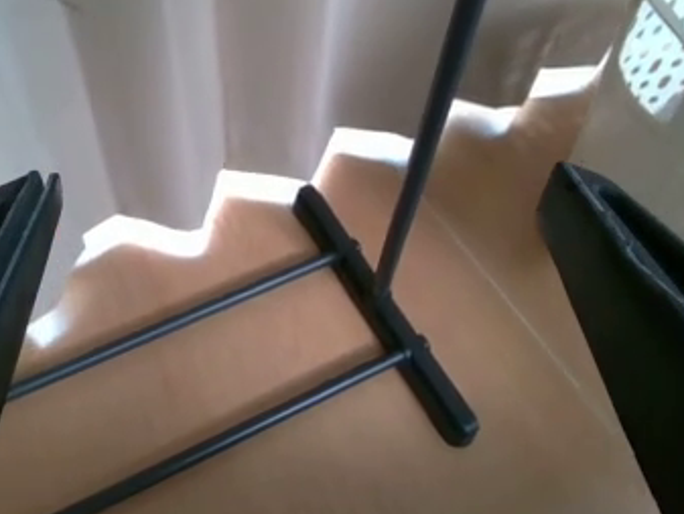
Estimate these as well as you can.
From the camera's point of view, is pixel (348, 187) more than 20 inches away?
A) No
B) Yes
B
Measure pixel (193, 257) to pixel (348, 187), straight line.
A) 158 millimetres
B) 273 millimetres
B
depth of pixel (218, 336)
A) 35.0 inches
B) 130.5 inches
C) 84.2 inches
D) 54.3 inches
A
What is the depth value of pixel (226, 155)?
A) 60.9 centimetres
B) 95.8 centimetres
B
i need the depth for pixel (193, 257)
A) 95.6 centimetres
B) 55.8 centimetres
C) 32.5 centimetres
A
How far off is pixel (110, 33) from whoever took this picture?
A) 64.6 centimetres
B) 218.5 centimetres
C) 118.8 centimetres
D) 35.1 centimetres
A
